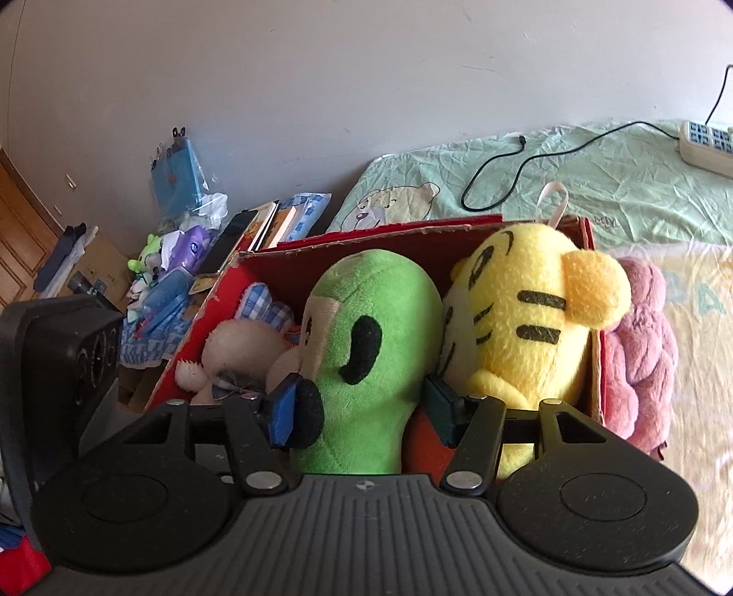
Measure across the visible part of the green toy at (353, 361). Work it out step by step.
Physical size ≈ 5.7 cm
Endpoints: (302, 357), (433, 368)
Size in pixels = √((433 − 302)² + (368 − 357)²) = 131 px
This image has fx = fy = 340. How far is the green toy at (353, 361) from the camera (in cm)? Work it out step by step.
Distance from the camera = focal length × physical size / size in pixels = 340 × 5.7 / 131 = 14.8 cm
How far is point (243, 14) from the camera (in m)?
0.44
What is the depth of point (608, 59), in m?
0.32
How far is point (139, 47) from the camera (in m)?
0.52
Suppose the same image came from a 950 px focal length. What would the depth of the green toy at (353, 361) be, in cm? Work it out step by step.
Distance from the camera = focal length × physical size / size in pixels = 950 × 5.7 / 131 = 41.3 cm
